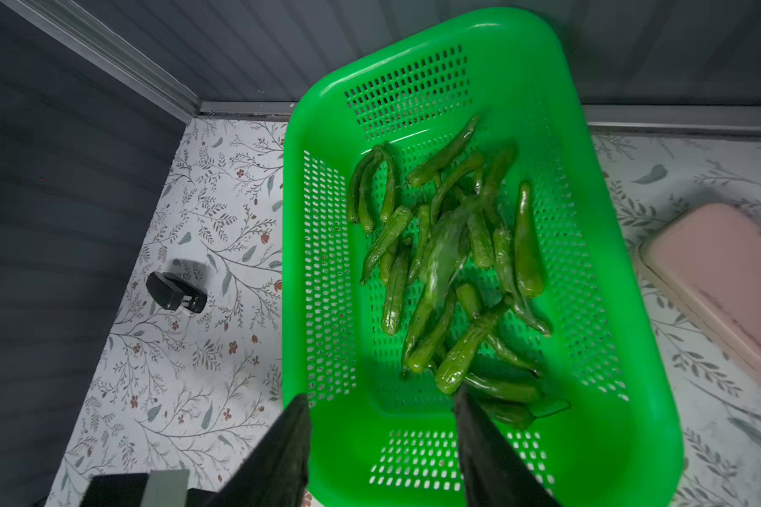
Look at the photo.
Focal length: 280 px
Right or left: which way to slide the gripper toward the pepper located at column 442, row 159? Relative to the end effector, the pepper located at column 442, row 159 falls on the right.
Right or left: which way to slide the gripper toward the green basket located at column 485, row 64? Relative to the end effector, the green basket located at column 485, row 64 falls on the right.
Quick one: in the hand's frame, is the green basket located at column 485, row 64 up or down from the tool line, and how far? In the gripper's own frame, the vertical correction needed to align with the green basket located at column 485, row 64 is 11.4 cm up.
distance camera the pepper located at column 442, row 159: The pepper located at column 442, row 159 has a depth from the camera of 31.9 cm.
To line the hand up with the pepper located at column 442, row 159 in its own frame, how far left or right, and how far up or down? The alignment correction needed for the pepper located at column 442, row 159 in the gripper's frame is 6.0 cm right and 2.9 cm up.
